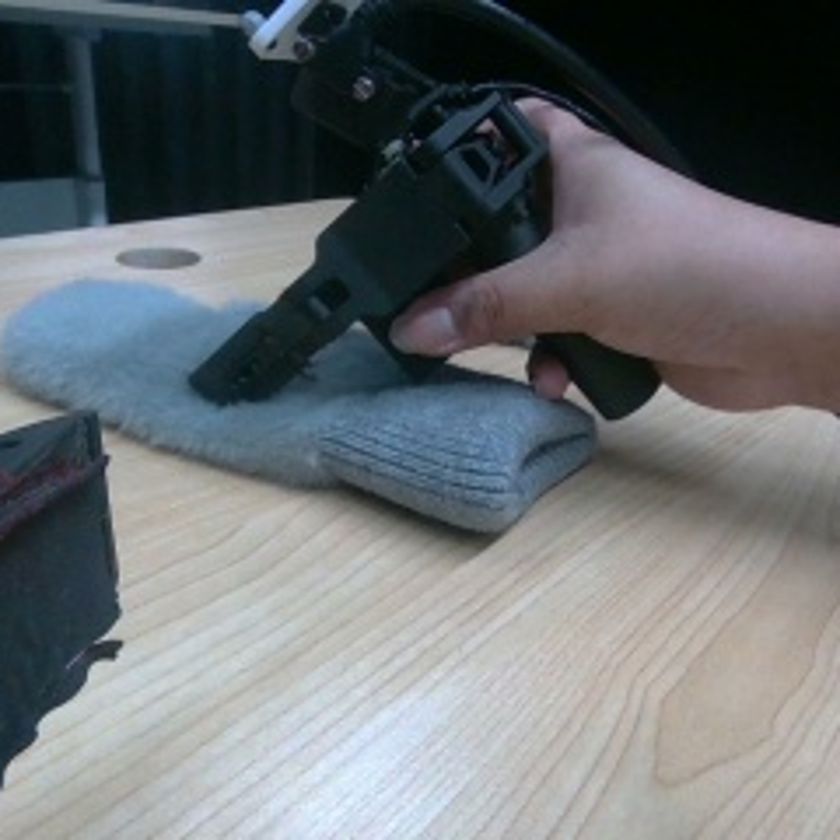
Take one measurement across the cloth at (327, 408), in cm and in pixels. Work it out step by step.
Real span ≈ 21.7 cm
Opposite edges: (6, 330), (573, 469)
Apparent span = sqrt((573 - 6)^2 + (469 - 330)^2) = 584 px
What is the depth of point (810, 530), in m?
0.25
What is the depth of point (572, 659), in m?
0.19
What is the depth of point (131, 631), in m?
0.18
